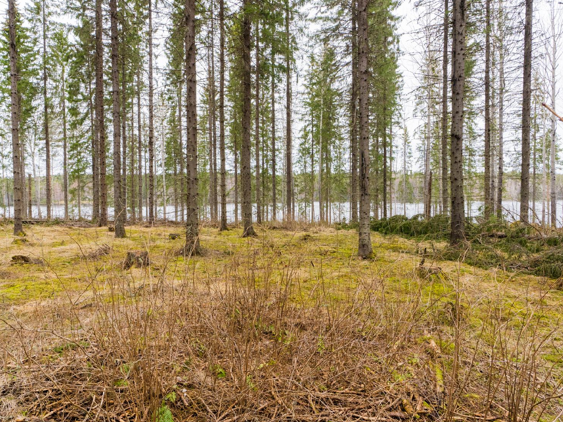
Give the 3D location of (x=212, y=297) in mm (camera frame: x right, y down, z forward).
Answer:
(-794, 978, 3187)

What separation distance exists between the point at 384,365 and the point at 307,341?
62cm

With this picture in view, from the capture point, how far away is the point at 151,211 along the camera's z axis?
7.12 m

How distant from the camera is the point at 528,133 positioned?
1073cm

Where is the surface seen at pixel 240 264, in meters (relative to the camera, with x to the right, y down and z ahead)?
(-0.58, 0.74, 3.90)

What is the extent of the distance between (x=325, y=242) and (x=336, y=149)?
1594 cm

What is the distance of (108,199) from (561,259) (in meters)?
27.0

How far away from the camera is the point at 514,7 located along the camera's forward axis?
9388 millimetres

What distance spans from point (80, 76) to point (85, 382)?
1643cm

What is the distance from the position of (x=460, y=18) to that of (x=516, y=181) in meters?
17.5

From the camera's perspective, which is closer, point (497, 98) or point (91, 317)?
point (91, 317)

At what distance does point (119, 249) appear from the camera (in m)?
7.31

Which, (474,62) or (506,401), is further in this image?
(474,62)

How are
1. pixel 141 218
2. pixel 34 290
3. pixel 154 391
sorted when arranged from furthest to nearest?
pixel 141 218 → pixel 34 290 → pixel 154 391

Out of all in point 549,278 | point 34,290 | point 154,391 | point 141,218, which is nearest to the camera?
point 154,391

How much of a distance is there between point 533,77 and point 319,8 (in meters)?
12.6

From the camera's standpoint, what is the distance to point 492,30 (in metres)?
12.6

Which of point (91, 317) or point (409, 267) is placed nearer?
point (91, 317)

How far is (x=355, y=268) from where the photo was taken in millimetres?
5747

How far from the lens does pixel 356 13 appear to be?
350 inches

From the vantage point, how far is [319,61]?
1881 centimetres

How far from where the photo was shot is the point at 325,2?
43.4 feet

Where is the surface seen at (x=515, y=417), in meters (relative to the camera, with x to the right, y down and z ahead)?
(1.42, 1.26, 1.84)
